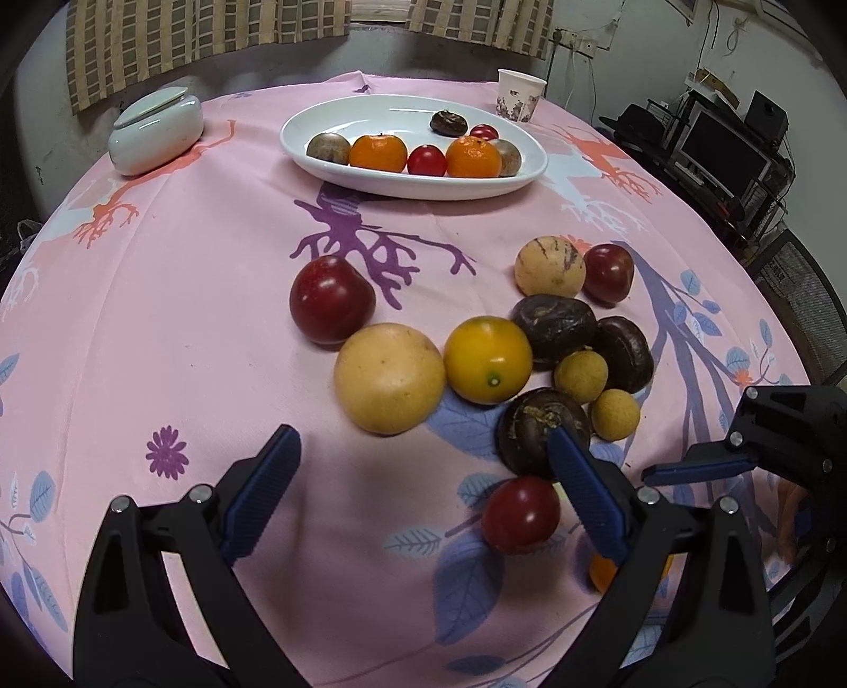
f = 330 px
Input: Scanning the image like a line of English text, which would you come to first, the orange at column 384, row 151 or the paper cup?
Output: The orange.
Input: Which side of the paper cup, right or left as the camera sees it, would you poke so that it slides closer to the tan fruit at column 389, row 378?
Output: Right.
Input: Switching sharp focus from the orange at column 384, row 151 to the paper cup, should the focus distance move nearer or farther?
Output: Farther.
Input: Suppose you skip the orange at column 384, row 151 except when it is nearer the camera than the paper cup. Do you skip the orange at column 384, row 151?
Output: No.
